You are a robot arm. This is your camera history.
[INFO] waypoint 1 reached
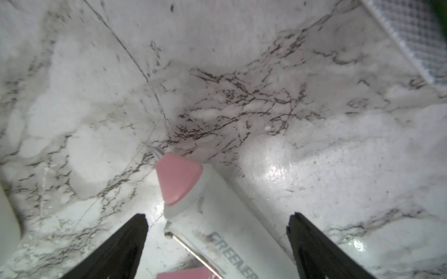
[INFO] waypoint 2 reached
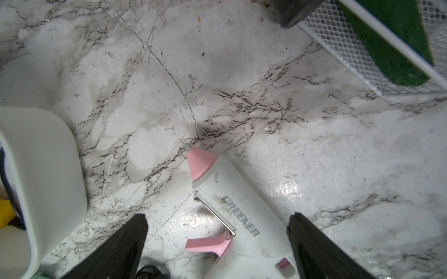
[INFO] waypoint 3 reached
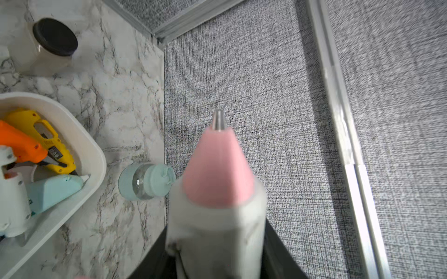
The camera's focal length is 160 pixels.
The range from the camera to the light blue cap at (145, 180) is 0.33 m.
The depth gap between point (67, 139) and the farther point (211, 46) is 0.23 m.
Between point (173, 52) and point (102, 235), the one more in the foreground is point (102, 235).
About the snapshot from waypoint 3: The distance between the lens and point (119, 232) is 0.35 m.
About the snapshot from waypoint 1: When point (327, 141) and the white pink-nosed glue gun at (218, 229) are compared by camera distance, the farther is point (327, 141).
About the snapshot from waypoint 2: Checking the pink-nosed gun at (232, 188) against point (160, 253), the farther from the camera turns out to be point (160, 253).
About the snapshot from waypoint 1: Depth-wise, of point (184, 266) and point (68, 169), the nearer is point (68, 169).
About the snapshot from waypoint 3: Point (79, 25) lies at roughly 0.35 m from the camera.
